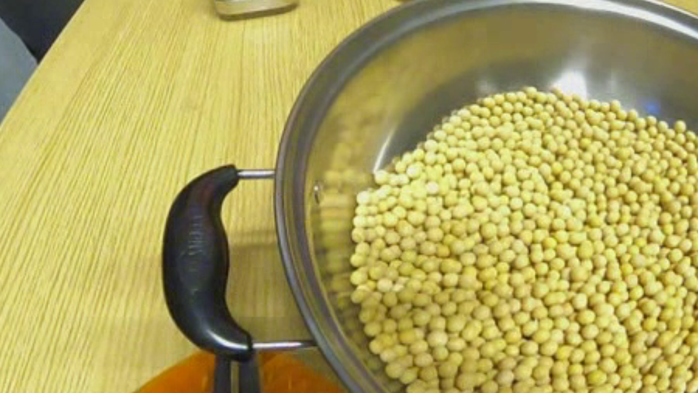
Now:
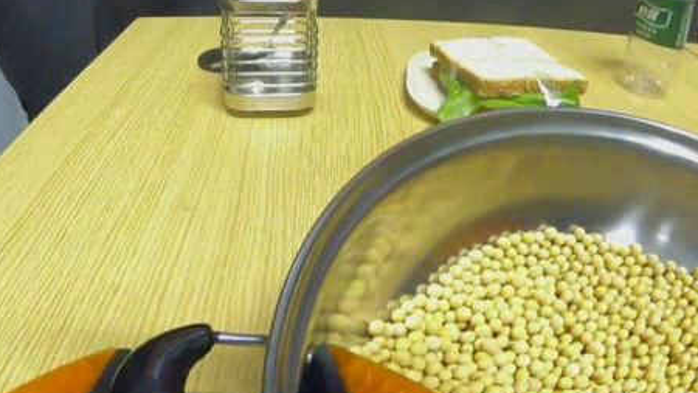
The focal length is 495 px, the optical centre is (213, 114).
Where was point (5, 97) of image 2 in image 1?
[12, 45]
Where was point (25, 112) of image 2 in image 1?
[33, 55]
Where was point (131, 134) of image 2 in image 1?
[136, 54]
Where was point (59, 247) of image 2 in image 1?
[89, 158]
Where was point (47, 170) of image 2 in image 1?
[65, 95]
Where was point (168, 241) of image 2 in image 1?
[184, 137]
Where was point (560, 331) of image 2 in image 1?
[549, 178]
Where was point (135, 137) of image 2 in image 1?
[141, 56]
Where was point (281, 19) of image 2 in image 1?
out of view
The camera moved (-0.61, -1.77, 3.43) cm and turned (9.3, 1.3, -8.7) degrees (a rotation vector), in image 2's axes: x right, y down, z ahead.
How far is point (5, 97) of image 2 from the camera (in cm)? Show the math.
In image 1: (12, 45)
Lens distortion: too large to triangulate
Depth by eye ≈ 78.5 cm
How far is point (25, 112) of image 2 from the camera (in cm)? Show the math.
In image 1: (33, 55)
Lens distortion: too large to triangulate
Depth by eye ≈ 82.1 cm
